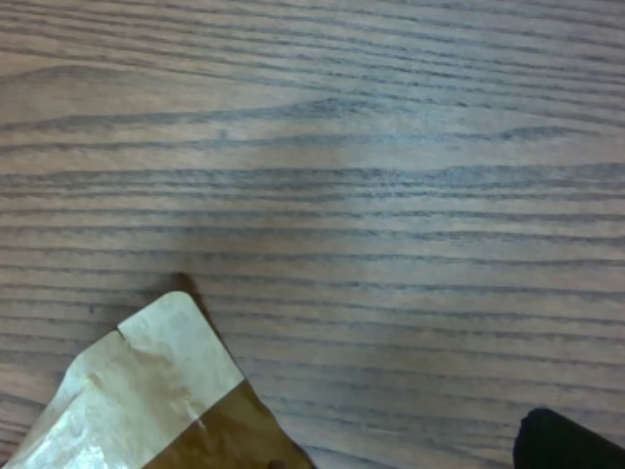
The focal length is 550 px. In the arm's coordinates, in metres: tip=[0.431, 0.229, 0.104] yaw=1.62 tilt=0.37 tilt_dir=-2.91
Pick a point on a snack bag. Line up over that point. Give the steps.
Snack bag: at (154, 458)
Going straight down, the gripper lands at: (278, 310)
Gap right in the image ~ -0.040 m
Gap up in the image ~ -0.046 m
Image right, in the arm's axes = (cos(yaw), sin(yaw)) = (cos(1.62), sin(1.62)) = (-0.049, 0.999)
Image up, in the arm's axes = (-sin(yaw), cos(yaw)) = (-0.999, -0.049)
Move = gap right * image right + gap up * image up = -0.040 * (-0.049, 0.999) + (-0.046) * (-0.999, -0.049) = (0.048, -0.038) m
Target = tip + move = (0.431, 0.229) + (0.048, -0.038) = (0.479, 0.191) m
Distance to move = sqrt(0.048**2 + (-0.038)**2) = 0.061 m
Lined up before moving (within 0.02 m)? 0.061 >= 0.02, so no
